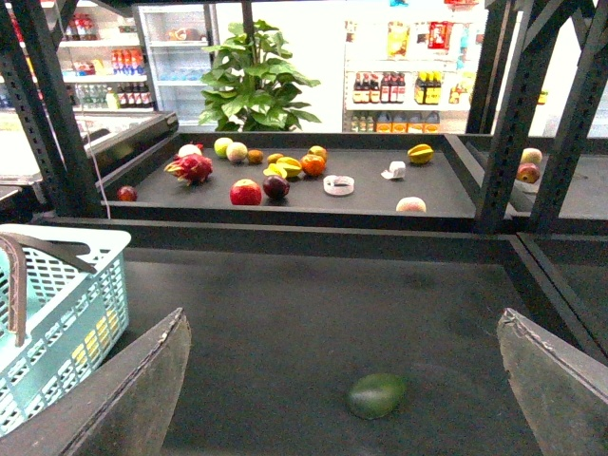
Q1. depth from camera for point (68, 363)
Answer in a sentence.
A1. The camera depth at point (68, 363) is 52.9 cm.

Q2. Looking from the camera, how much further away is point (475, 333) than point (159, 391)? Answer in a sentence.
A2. The front-to-back separation from point (159, 391) back to point (475, 333) is 58.8 cm.

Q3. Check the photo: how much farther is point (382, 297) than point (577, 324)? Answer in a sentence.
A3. Relative to the camera, point (382, 297) is deeper than point (577, 324) by 15.4 cm.

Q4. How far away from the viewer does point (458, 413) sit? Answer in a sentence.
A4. Point (458, 413) sits 53.5 cm from the camera.

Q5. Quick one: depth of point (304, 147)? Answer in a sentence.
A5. From the viewpoint of this photo, point (304, 147) is 160.5 cm away.

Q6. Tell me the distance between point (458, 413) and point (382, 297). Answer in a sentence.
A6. Taking depth into account, point (458, 413) and point (382, 297) are 26.8 cm apart.

